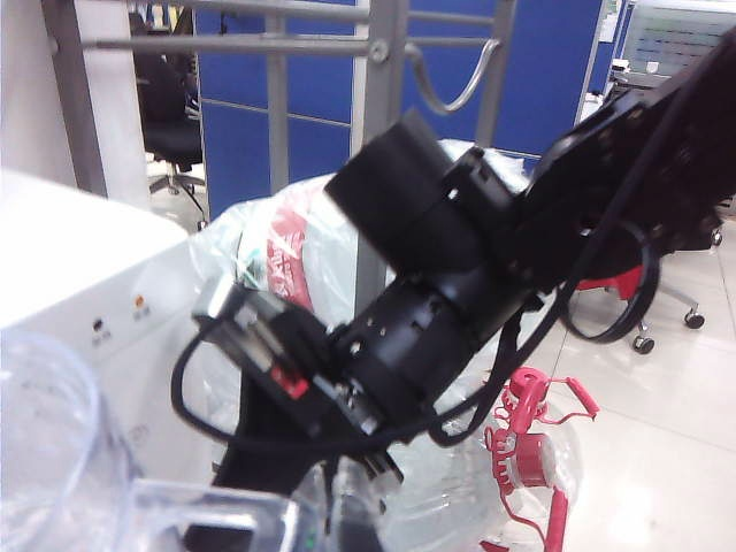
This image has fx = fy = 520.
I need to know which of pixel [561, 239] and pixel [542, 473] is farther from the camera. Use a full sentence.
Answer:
Comparing pixel [542, 473] and pixel [561, 239], the more distant object is pixel [542, 473].
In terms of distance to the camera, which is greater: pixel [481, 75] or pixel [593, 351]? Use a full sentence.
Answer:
From the camera's viewpoint, the farther of pixel [481, 75] and pixel [593, 351] is pixel [593, 351].
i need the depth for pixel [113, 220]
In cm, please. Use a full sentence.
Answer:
From the lens, pixel [113, 220] is about 27.3 centimeters away.
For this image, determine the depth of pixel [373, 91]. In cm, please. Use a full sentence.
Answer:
The depth of pixel [373, 91] is 35.8 centimeters.
